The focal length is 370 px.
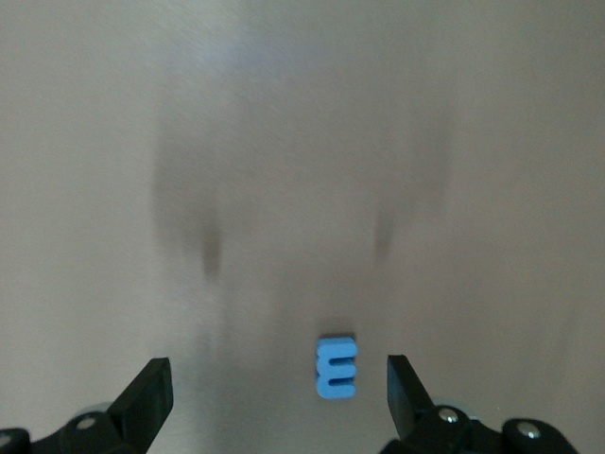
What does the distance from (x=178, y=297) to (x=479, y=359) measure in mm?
196

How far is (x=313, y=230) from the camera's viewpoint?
0.21 meters

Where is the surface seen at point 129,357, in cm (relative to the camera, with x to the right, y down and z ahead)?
(-10.1, 7.4, 20.8)

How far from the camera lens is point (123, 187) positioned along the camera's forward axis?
0.616 feet

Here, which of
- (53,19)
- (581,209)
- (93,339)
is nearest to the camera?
(53,19)

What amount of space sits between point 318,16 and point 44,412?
265 millimetres

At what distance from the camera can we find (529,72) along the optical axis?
0.666ft

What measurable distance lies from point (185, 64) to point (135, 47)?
24 millimetres

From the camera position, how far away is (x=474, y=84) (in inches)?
7.88

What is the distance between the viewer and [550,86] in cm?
20.6

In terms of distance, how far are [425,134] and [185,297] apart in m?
0.16

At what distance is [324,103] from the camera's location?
0.630ft

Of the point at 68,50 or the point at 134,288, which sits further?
the point at 134,288

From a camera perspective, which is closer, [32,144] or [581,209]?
[32,144]

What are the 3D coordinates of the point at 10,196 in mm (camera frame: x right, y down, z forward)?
(-147, -16, 182)

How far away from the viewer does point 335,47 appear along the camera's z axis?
0.613 ft

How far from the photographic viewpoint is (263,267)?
0.678ft
